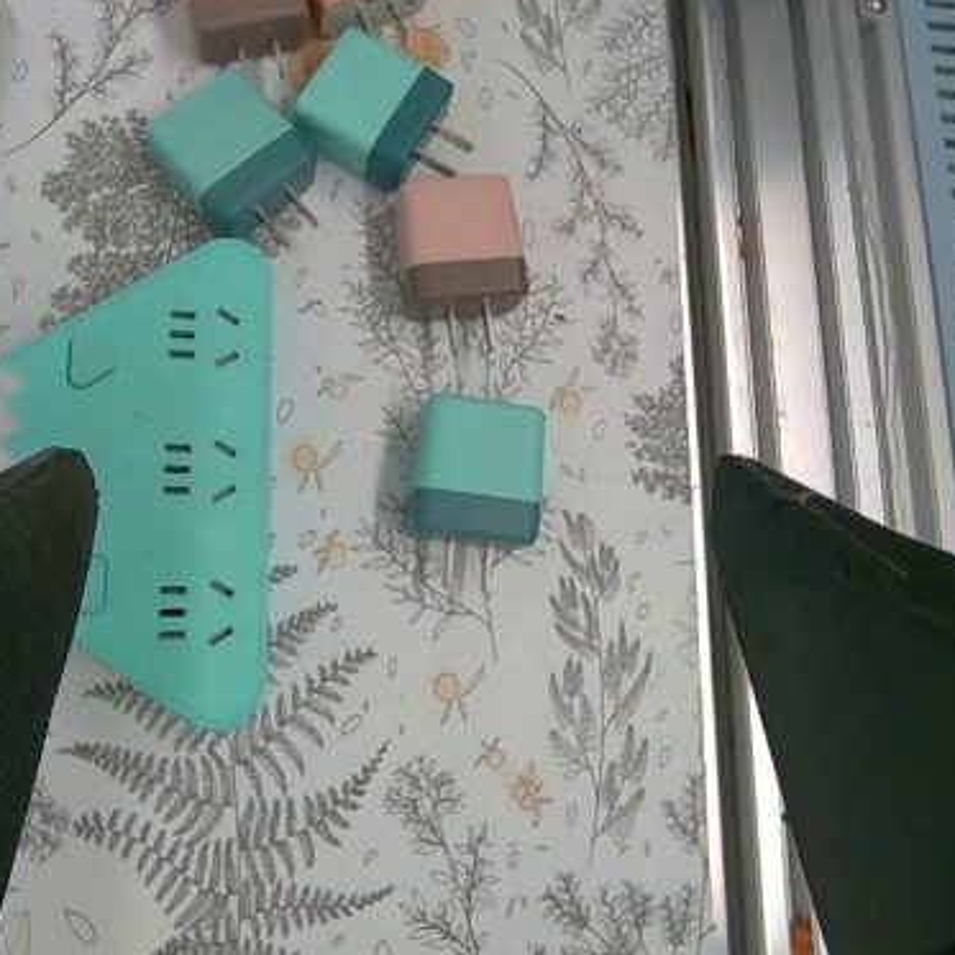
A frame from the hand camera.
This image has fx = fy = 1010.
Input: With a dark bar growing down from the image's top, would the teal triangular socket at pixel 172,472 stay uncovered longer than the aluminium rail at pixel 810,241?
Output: yes
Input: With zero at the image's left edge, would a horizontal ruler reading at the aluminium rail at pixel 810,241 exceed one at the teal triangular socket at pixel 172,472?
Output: yes
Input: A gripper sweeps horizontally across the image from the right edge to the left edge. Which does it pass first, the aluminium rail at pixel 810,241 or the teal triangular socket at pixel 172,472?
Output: the aluminium rail
